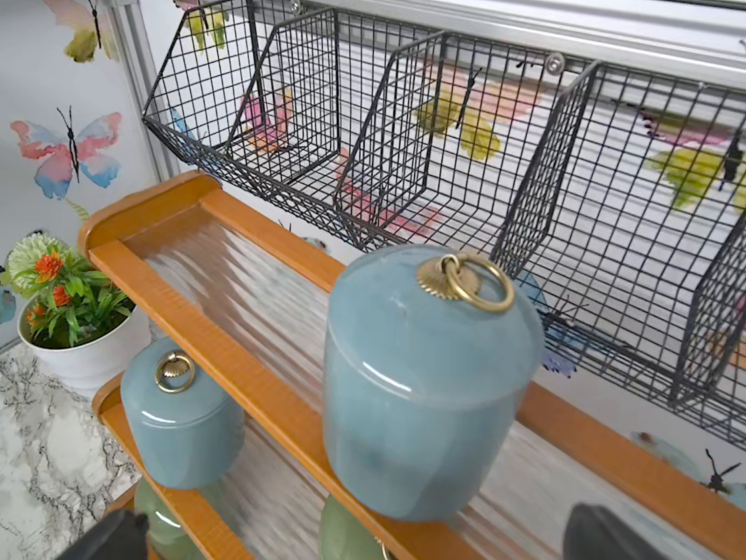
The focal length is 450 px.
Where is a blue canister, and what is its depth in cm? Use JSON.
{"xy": [184, 416], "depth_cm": 26.8}
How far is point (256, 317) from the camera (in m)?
0.266
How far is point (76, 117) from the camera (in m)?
0.630
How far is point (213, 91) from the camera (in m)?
0.568
